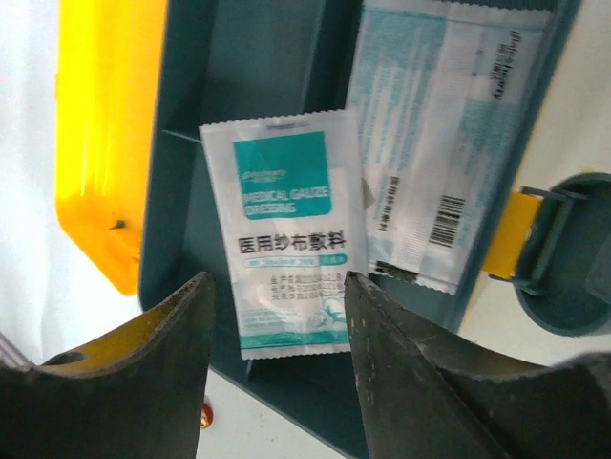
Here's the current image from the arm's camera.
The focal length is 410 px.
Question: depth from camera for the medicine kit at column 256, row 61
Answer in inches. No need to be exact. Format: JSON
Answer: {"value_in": 7}

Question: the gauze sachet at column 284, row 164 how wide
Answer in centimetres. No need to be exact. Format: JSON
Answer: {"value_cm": 6}

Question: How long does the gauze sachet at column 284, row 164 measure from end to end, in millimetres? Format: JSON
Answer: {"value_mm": 101}

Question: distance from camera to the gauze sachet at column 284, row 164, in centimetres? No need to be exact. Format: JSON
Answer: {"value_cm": 16}

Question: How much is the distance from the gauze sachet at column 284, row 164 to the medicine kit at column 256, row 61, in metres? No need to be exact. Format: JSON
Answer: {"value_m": 0.06}

